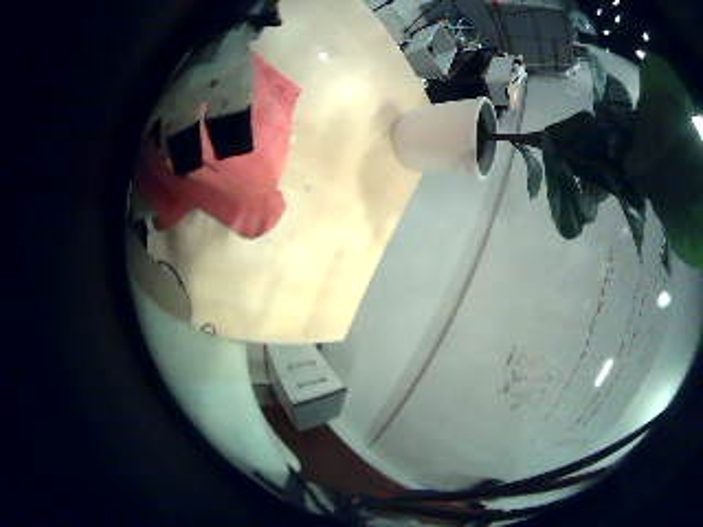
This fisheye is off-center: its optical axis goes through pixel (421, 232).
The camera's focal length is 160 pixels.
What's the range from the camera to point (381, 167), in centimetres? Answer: Approximately 37.6 centimetres.
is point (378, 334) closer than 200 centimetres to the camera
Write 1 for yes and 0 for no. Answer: 1
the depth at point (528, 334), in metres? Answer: About 0.558 metres.
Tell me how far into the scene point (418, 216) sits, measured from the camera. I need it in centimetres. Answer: Looks like 100.1 centimetres.
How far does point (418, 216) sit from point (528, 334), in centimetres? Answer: The distance is about 84.9 centimetres.
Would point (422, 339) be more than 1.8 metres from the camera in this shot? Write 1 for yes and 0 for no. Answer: 0
